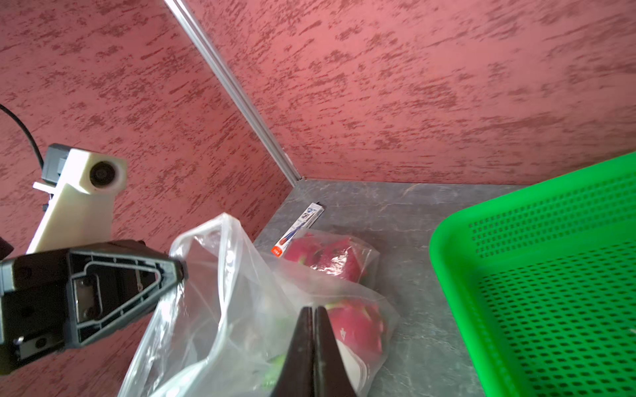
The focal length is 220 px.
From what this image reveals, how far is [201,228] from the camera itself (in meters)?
0.178

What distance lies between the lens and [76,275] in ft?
0.518

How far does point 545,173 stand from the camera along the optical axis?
1.270 feet

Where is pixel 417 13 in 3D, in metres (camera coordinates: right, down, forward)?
(0.154, -0.251, 0.330)

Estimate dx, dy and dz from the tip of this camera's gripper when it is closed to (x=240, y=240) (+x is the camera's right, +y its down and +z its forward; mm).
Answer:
(-54, -19, 66)

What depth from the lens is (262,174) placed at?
816 millimetres

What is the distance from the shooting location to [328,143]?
0.656 meters

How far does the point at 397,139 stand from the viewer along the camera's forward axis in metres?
0.510

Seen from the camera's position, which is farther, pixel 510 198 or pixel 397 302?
pixel 397 302

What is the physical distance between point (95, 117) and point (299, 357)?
0.690 metres

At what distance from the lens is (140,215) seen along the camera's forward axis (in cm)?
57.5

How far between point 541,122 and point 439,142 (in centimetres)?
14.8

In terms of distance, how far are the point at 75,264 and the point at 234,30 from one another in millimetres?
586

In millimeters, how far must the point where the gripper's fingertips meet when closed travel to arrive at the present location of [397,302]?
348

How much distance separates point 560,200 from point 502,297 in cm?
14.3

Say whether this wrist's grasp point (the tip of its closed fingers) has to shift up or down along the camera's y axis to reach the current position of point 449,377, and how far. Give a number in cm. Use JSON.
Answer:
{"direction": "down", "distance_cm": 17.4}

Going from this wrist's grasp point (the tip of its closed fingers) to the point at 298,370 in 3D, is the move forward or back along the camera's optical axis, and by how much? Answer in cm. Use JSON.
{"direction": "back", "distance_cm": 3.2}

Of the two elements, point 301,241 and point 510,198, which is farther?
point 301,241

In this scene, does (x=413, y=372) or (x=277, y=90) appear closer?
(x=413, y=372)

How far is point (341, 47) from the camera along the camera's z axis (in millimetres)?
431

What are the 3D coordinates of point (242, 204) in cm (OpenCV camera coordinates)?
(-24.6, 3.2, 77.2)

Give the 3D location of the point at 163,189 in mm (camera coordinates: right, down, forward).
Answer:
(-410, -12, 605)

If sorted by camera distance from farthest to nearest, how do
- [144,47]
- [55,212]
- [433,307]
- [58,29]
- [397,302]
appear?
[144,47], [58,29], [397,302], [433,307], [55,212]

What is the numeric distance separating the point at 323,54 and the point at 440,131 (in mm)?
280

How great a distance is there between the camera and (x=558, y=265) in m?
0.308

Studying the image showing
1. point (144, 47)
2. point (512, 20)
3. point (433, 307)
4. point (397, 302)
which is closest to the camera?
point (512, 20)

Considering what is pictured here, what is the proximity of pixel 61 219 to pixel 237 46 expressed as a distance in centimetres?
56.9
